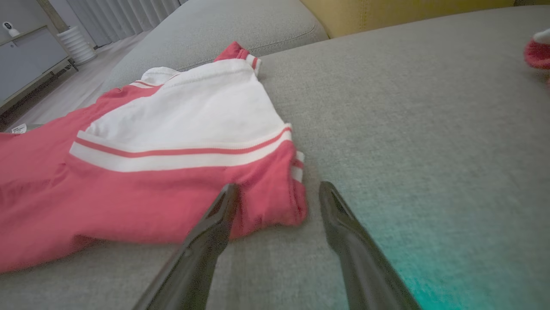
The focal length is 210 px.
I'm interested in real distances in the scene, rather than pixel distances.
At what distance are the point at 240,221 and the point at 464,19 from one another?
0.323m

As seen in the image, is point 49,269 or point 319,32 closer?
point 49,269

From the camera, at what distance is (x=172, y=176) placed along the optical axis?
4.36 inches

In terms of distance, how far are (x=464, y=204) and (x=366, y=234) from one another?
49mm

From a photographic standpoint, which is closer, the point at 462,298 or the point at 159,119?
the point at 462,298

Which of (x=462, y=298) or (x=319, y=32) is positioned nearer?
(x=462, y=298)

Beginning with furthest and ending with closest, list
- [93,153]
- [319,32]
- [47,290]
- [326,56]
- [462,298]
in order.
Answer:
[319,32]
[326,56]
[93,153]
[47,290]
[462,298]

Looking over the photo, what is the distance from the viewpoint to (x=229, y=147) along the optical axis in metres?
0.119

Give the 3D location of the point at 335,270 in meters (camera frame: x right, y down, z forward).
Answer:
(0.023, 0.038, 0.081)

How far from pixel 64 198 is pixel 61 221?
2.6 cm

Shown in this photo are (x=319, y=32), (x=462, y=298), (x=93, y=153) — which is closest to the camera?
(x=462, y=298)

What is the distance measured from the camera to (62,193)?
0.127 meters

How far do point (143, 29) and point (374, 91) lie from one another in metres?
3.991

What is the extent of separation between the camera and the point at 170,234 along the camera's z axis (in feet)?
0.316

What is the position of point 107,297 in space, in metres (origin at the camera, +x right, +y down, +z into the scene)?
(-0.076, 0.057, 0.093)

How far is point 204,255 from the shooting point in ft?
0.235

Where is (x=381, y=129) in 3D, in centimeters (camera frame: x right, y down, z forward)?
(6.1, -2.5, 12.1)

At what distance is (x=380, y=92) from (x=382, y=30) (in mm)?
148

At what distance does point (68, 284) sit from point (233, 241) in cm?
8.8

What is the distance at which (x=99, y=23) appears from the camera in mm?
2873

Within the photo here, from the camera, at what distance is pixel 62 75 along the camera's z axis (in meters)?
2.436

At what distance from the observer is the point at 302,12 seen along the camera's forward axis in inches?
18.91

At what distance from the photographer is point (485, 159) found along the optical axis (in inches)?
3.81
